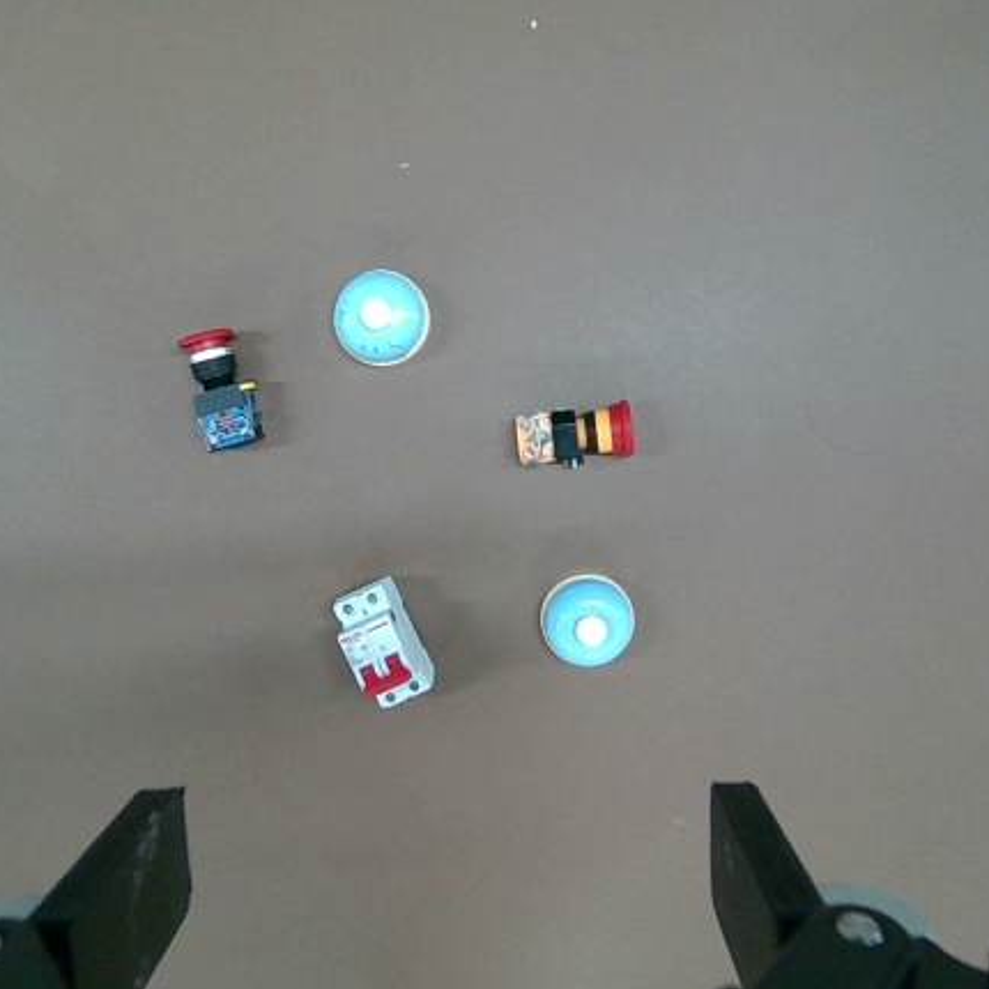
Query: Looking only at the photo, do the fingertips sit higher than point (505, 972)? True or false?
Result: true
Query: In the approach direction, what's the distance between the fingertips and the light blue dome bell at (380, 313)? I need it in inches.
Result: 16.8 inches
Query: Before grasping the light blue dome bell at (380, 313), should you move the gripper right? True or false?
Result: false
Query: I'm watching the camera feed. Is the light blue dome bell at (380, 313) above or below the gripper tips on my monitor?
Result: above
